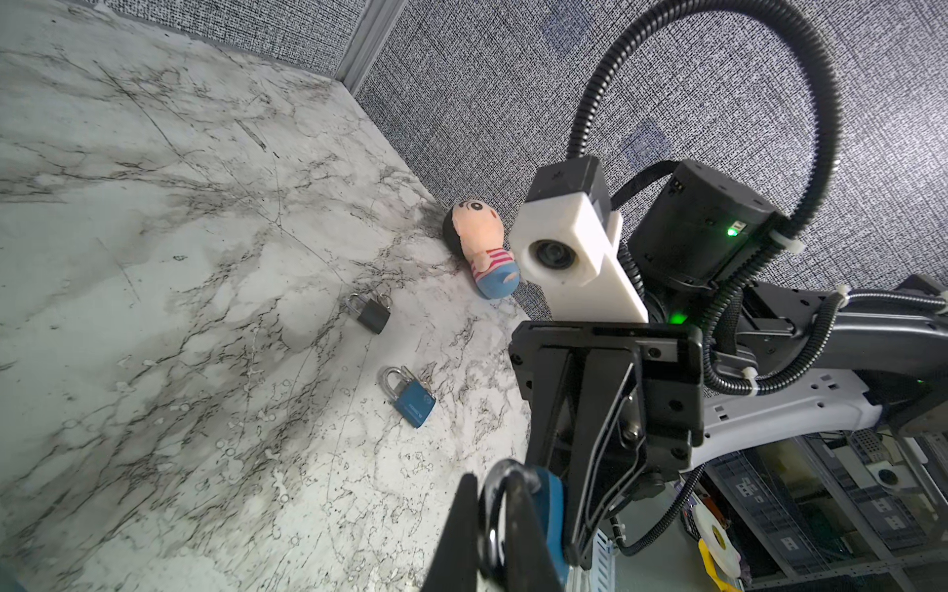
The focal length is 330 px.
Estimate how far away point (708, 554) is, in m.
0.619
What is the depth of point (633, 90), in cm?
56.0
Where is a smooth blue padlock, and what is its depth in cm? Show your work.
Position in the image: (413, 399)
Edges: (394, 405), (419, 380)
Size in pixels = sqrt((419 - 394)**2 + (405 - 380)**2) = 35 px
True size ~ 3.6 cm
Depth = focal length * true size / size in pixels = 330 * 3.6 / 35 = 33.9 cm
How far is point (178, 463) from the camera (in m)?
0.204
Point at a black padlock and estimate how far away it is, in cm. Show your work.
Position in the image: (370, 307)
Edges: (351, 294), (388, 319)
Size in pixels = sqrt((388 - 351)**2 + (319 - 294)**2) = 45 px
True size ~ 5.0 cm
Depth = focal length * true size / size in pixels = 330 * 5.0 / 45 = 36.7 cm
